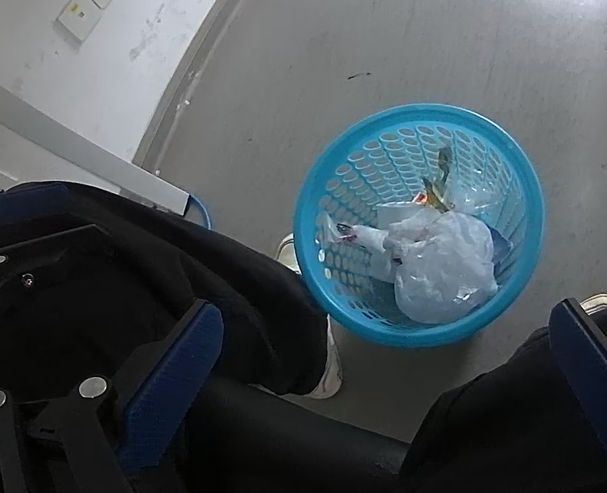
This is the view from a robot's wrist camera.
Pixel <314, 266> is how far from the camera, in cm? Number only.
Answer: 44.1
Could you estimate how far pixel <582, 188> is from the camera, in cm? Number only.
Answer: 53.0
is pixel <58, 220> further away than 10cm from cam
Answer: yes
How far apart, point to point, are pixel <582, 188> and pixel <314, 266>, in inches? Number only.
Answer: 17.6
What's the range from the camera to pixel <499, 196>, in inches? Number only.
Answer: 17.8
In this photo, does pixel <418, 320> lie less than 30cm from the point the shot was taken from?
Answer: no
